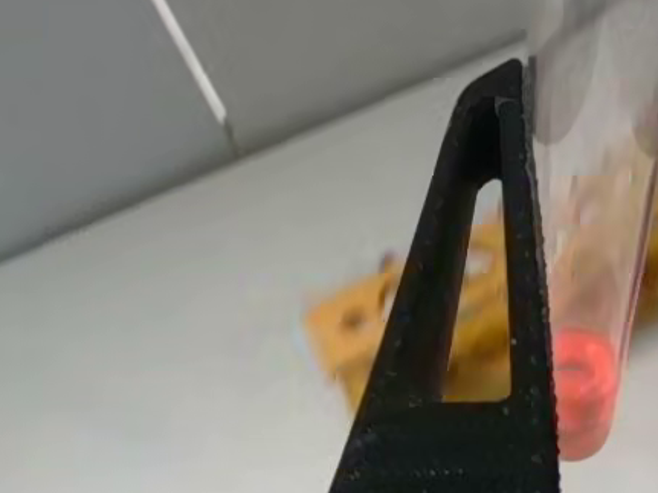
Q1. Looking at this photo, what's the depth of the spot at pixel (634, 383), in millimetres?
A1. It's about 459 millimetres away.

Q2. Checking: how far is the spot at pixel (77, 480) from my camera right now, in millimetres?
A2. It's about 531 millimetres away.

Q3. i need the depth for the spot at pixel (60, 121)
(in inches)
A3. 22.8 inches from the camera.

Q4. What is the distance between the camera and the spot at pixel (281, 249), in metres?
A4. About 0.574 metres.

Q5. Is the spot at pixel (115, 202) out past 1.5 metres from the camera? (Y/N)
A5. N.

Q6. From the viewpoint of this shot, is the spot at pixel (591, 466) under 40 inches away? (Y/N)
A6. Y.

